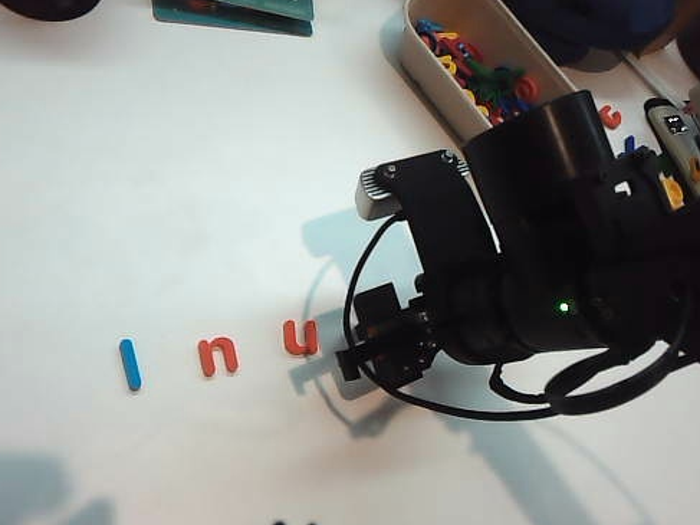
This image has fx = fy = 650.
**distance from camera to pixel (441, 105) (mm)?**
568 mm

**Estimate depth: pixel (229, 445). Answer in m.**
0.400 m

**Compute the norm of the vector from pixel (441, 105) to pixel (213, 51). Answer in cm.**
19.5 cm

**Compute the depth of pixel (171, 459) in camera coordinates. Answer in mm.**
385 mm

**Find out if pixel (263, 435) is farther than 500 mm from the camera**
no

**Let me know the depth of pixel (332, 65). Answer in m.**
0.561 m

